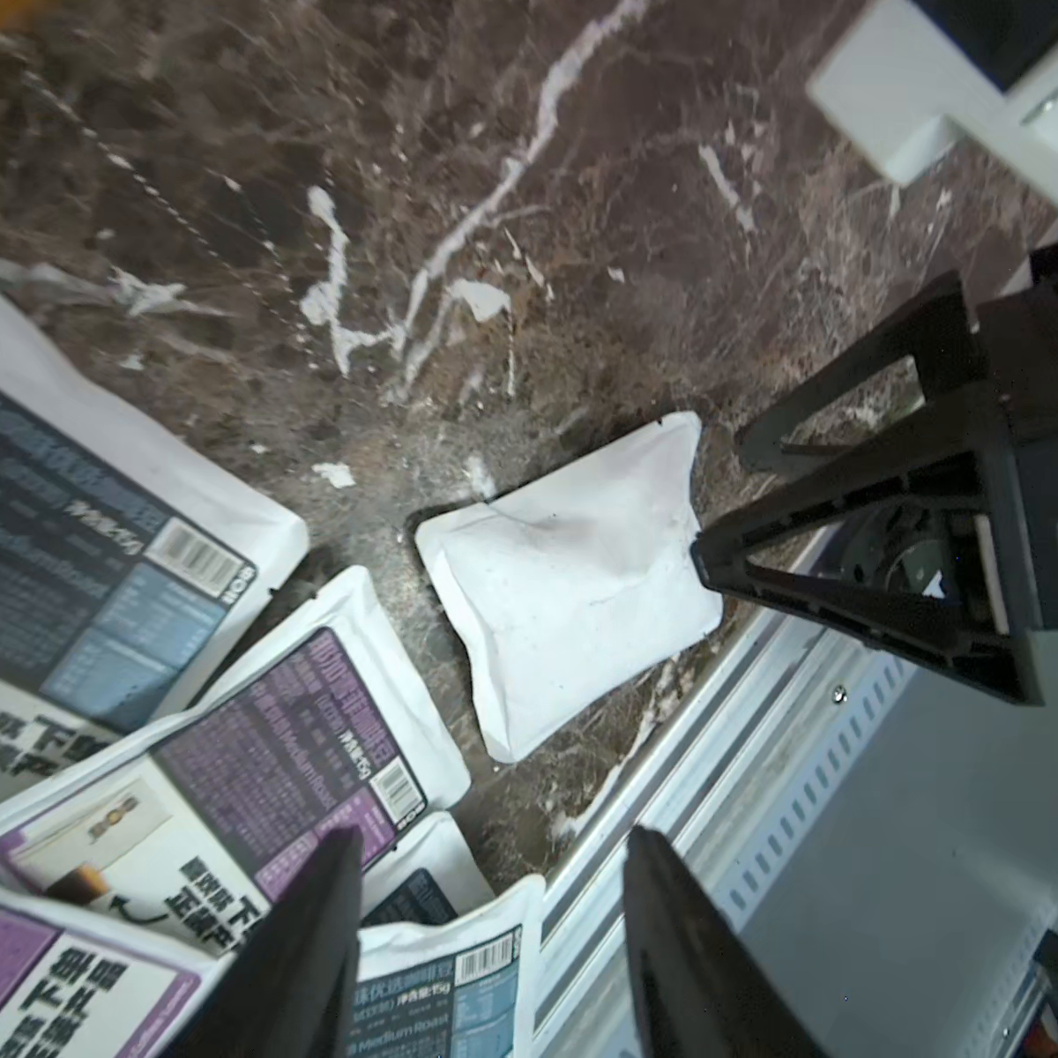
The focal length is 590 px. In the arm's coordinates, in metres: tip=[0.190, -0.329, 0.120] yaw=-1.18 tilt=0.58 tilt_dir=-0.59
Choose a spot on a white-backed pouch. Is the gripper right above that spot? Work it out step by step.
White-backed pouch: at (175, 831)
Going straight down, the gripper lands at: (344, 664)
Gap right in the picture ≈ -0.046 m
Gap up in the picture ≈ -0.036 m
Picture right, in the arm's axes = (cos(yaw), sin(yaw)) = (cos(-1.18), sin(-1.18)) = (0.381, -0.925)
Picture up, in the arm's axes = (-sin(yaw), cos(yaw)) = (0.925, 0.381)
Move = gap right × picture right + gap up × picture up = -0.046 × (0.381, -0.925) + (-0.036) × (0.925, 0.381) = (-0.051, 0.029) m
New position = tip + move = (0.190, -0.329) + (-0.051, 0.029) = (0.139, -0.300) m
Length of the move = √((-0.051)² + 0.029²) = 0.059 m
Lined up (within 0.02 m)? 0.059 ≥ 0.02, so no
